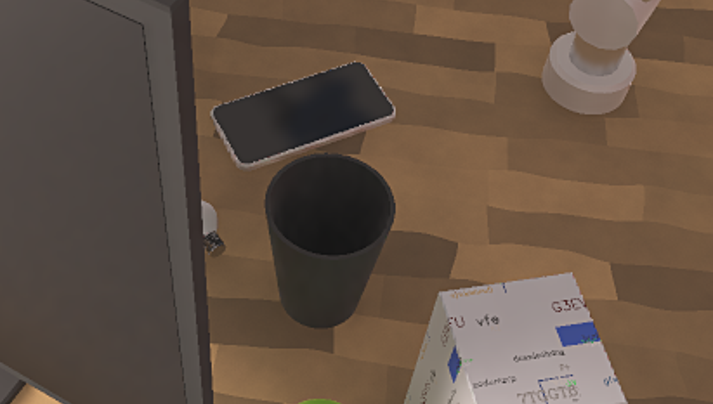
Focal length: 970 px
Assess if the phone near (300, 115) is at a larger distance from the camera than the cup near (327, 222). Answer in JSON. Answer: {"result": true}
Where along the depth axis is the spot at pixel (89, 380), counting from the camera? In centimeters, please. Answer in JSON. Answer: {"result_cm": 47.3}
How far from the cup near (327, 222) is the phone near (300, 115)? In centimeters, please. Answer in JSON. Answer: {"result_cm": 13.8}
